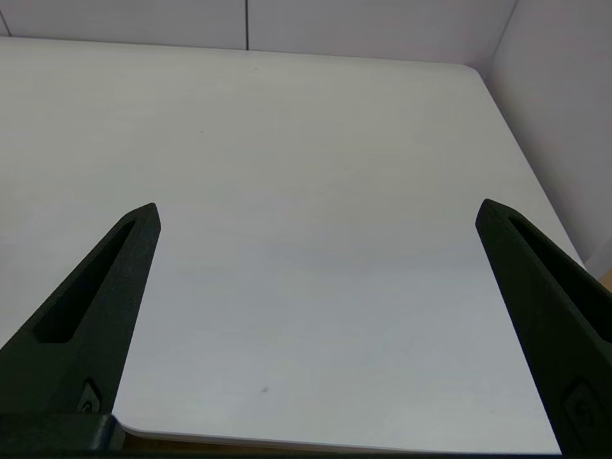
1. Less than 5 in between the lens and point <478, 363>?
No.
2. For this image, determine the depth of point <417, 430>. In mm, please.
In this image, the depth of point <417, 430> is roughly 266 mm.
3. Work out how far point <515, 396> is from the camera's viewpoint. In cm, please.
In this image, the depth of point <515, 396> is roughly 28.9 cm.
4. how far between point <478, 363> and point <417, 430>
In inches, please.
From point <478, 363> to point <417, 430> it is 2.9 in.
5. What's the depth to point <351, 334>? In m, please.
The camera sees point <351, 334> at a depth of 0.312 m.
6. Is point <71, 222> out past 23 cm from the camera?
Yes.
